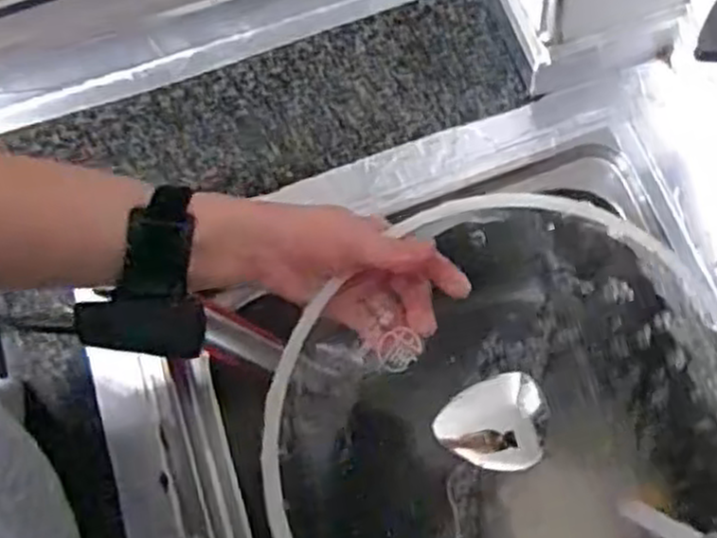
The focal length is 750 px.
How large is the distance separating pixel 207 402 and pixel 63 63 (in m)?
0.300

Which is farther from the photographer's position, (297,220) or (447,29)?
(447,29)

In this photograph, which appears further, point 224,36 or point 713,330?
point 224,36

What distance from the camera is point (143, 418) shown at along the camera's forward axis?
1.888 feet

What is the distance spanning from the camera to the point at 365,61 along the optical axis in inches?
25.20

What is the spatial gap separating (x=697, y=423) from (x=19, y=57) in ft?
1.862

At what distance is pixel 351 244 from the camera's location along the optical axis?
498mm

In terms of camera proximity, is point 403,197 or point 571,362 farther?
point 403,197

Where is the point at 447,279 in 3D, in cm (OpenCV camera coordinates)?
(5.9, 0.7, 48.3)

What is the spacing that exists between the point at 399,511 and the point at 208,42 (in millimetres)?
421

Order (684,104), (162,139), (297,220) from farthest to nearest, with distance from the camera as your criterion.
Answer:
(162,139)
(684,104)
(297,220)

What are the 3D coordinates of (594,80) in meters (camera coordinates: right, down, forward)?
(0.200, -0.159, 0.607)

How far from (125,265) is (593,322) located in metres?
0.283

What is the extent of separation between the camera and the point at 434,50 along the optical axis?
2.077ft

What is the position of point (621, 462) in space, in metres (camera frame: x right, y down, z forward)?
(0.155, 0.114, 0.433)

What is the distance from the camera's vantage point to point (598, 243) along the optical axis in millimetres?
473

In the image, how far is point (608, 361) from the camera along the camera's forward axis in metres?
0.441

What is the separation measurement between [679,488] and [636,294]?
0.117m

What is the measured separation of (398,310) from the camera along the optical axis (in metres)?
0.488

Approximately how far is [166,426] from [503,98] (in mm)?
358

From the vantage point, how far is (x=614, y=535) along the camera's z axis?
1.396 feet

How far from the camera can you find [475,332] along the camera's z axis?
46.5cm

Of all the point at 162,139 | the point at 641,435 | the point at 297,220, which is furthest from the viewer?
the point at 162,139
